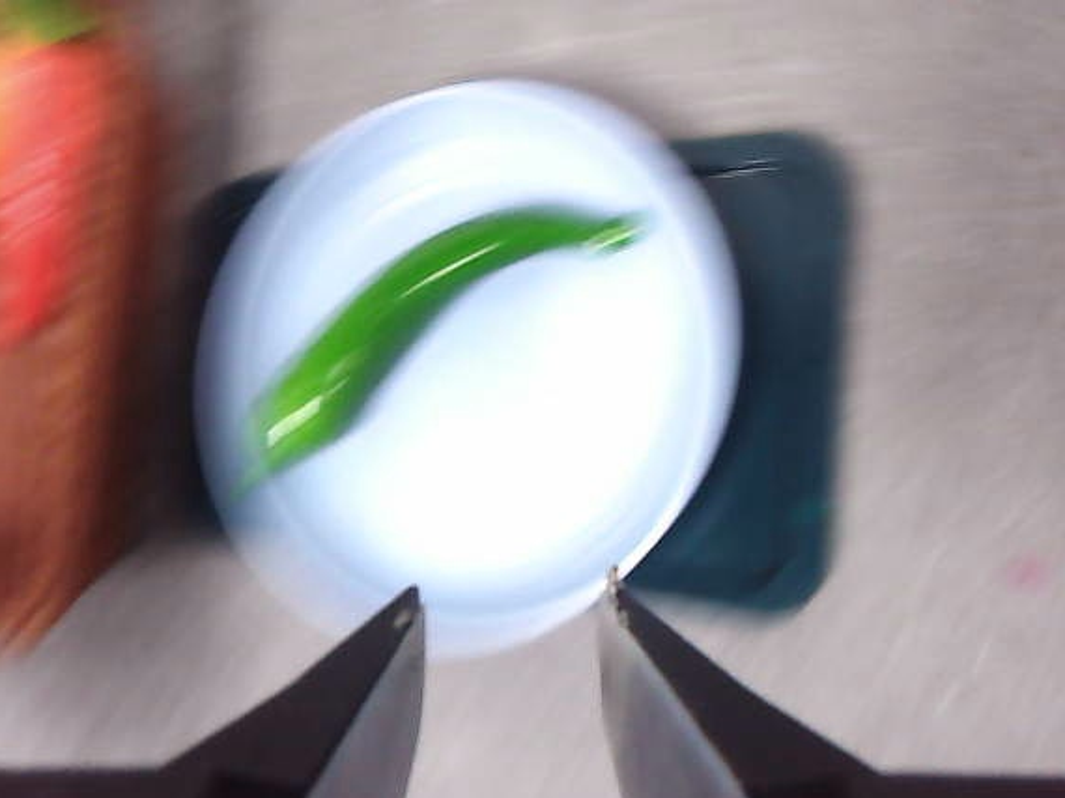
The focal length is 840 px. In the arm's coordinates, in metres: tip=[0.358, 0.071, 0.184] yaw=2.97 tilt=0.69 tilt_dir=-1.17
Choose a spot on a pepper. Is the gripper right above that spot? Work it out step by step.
Pepper: at (318, 397)
Where the gripper would land: (722, 631)
Offset right in the picture ≈ -0.139 m
Offset up in the picture ≈ 0.083 m
Picture right, in the arm's axes = (cos(yaw), sin(yaw)) = (cos(2.97), sin(2.97)) = (-0.985, 0.171)
Picture up, in the arm's axes = (-sin(yaw), cos(yaw)) = (-0.171, -0.985)
Move = offset right × picture right + offset up × picture up = -0.139 × (-0.985, 0.171) + 0.083 × (-0.171, -0.985) = (0.123, -0.106) m
Goal = tip + move = (0.358, 0.071) + (0.123, -0.106) = (0.481, -0.035) m
Distance to move = √(0.123² + (-0.106)²) = 0.162 m
Lined up (within 0.02 m)? 0.162 ≥ 0.02, so no
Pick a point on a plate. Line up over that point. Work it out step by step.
Plate: at (542, 434)
Where the gripper would land: (722, 631)
Offset right in the picture ≈ -0.060 m
Offset up in the picture ≈ 0.069 m
Picture right, in the arm's axes = (cos(yaw), sin(yaw)) = (cos(2.97), sin(2.97)) = (-0.985, 0.171)
Picture up, in the arm's axes = (-sin(yaw), cos(yaw)) = (-0.171, -0.985)
Move = offset right × picture right + offset up × picture up = -0.060 × (-0.985, 0.171) + 0.069 × (-0.171, -0.985) = (0.047, -0.078) m
Goal = tip + move = (0.358, 0.071) + (0.047, -0.078) = (0.405, -0.007) m
Distance to move = √(0.047² + (-0.078)²) = 0.091 m
Lined up already (within 0.02 m)? 0.091 ≥ 0.02, so no
